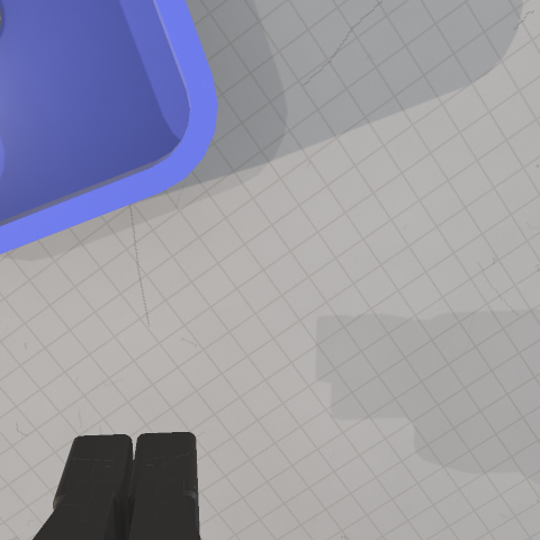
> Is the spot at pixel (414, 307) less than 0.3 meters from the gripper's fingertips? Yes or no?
Yes
